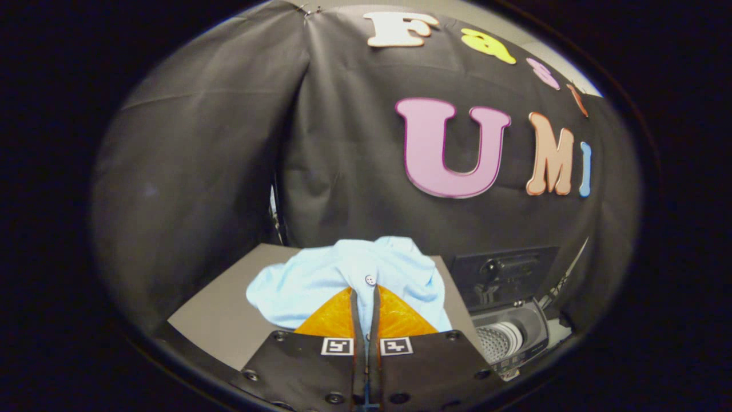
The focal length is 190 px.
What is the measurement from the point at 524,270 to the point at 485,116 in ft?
1.52

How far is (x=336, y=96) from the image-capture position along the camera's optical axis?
1.311 ft

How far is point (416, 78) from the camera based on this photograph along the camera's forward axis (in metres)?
0.36

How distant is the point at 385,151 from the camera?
45.4cm

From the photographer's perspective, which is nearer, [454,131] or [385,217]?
[454,131]

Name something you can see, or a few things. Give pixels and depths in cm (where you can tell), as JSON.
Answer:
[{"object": "small square black-and-white marker tag", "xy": [337, 346], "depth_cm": 5.8}, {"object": "small top-loading washing machine", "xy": [514, 337]}, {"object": "small white four-hole button", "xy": [370, 279]}, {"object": "flat grey-beige tabletop", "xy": [219, 327]}, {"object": "pale blue cotton shirt", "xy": [342, 280]}]

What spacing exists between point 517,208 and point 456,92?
0.44m

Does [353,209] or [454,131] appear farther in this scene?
[353,209]

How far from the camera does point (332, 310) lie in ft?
0.32

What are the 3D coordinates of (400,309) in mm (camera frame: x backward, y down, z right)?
(-98, 66, 18)

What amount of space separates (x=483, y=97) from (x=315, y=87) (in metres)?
0.47

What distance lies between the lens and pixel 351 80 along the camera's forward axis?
0.38 meters

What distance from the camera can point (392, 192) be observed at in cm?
49.3

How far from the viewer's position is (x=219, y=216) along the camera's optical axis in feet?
0.91

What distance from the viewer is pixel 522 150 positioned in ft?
1.28

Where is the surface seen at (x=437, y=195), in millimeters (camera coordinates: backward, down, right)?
(-480, -56, 177)

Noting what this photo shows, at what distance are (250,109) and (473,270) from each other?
2.000ft
